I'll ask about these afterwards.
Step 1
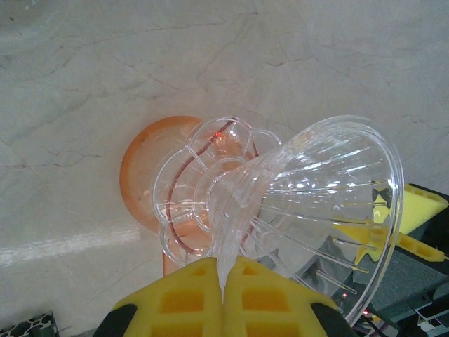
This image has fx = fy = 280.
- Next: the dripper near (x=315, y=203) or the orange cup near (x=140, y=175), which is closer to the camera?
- The dripper is nearer the lens.
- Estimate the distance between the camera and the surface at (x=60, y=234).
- Somewhere near 21.6 centimetres.
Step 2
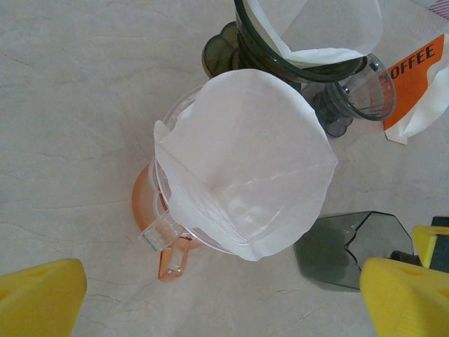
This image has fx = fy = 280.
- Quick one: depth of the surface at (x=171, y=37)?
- The camera is 36.2 centimetres from the surface at (x=171, y=37).
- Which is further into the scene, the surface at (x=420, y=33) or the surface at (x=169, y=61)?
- The surface at (x=420, y=33), it's more distant.
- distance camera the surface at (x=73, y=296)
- Roughly 8.7 centimetres from the viewpoint.
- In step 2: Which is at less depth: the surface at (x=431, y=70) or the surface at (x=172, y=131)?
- It looks like the surface at (x=172, y=131) is nearer.
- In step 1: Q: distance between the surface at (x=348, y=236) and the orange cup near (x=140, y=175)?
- It comes to 16.9 centimetres.
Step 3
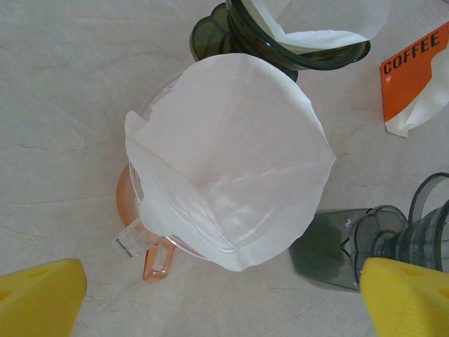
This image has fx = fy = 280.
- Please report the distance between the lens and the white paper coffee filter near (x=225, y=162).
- I'd estimate 17.4 centimetres.
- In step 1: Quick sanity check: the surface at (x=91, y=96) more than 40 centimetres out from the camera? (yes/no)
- no
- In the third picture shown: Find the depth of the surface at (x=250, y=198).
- Its depth is about 16.5 centimetres.
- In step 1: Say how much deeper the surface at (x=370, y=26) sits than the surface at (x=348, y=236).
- My estimate is 14.7 centimetres.
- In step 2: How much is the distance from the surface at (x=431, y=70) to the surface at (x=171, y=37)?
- Roughly 38.2 centimetres in a straight line.
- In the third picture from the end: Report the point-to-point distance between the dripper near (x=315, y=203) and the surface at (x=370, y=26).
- I get 28.6 centimetres.
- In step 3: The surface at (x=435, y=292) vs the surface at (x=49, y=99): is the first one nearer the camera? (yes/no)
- yes
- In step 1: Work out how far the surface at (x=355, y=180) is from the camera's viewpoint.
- Roughly 17.1 centimetres.
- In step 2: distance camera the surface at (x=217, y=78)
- Somewhere near 15.0 centimetres.
